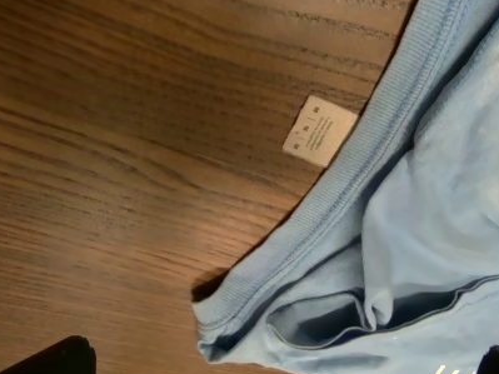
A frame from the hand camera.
Ignore everything else; how wide is the small white sewn-in label, in metres?
Answer: 0.022 m.
So which is further, the small white sewn-in label or the fabric located at (483, 233)?
Answer: The fabric.
